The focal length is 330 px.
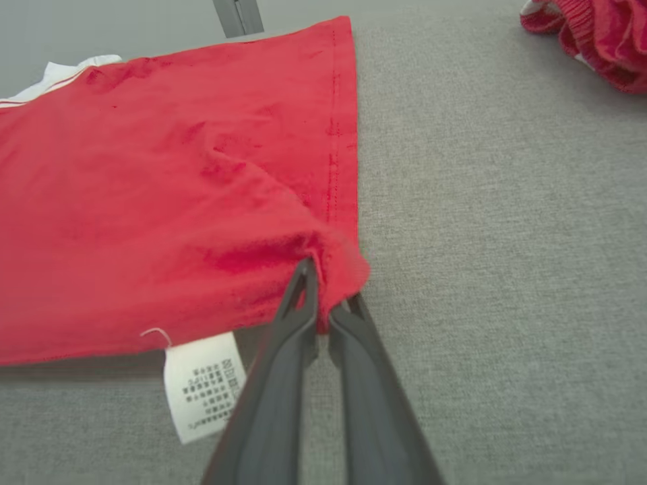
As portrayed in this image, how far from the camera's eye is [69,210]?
21.4 cm

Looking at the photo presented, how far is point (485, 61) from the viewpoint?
0.809 ft

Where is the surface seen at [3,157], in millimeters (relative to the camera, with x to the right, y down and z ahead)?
(-272, -72, 265)

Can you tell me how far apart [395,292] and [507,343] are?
5.0 cm

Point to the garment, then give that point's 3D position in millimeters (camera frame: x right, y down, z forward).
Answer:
(81,201), at (-162, -27, 216)

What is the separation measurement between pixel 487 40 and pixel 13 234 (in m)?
0.376

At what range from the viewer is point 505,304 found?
0.492ft

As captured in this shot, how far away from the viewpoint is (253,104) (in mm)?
246

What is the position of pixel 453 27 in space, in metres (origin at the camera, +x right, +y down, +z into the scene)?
(0.112, -0.185, 0.287)

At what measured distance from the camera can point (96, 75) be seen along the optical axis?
32.0cm

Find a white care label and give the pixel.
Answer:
[202, 383]

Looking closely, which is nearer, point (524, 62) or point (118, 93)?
point (524, 62)

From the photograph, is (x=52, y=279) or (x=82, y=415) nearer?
(x=82, y=415)

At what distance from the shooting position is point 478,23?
0.286 meters

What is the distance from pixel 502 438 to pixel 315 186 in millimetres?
144

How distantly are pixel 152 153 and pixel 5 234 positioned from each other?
0.112 m

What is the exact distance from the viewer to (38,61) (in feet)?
2.104

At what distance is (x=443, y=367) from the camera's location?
0.142m

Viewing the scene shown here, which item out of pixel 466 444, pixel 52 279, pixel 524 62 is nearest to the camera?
pixel 466 444
